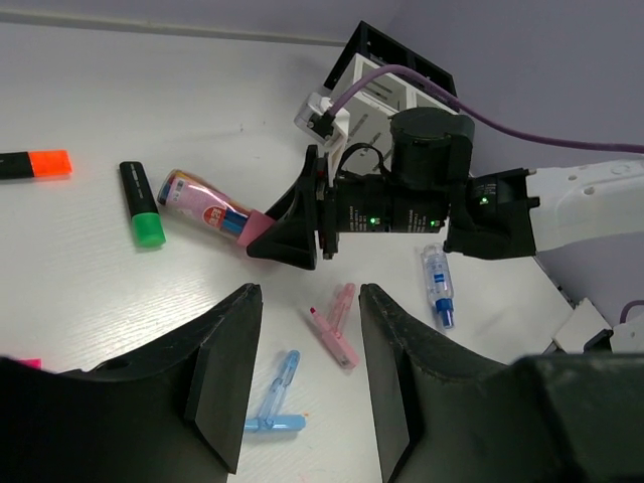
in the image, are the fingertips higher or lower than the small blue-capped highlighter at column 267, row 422 Higher.
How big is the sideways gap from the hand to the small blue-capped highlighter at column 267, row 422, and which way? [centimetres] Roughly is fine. Left 5 centimetres.
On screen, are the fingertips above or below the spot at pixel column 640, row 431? Above.
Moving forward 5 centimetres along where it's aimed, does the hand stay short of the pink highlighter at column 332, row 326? Yes.
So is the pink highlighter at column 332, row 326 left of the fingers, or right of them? Right.
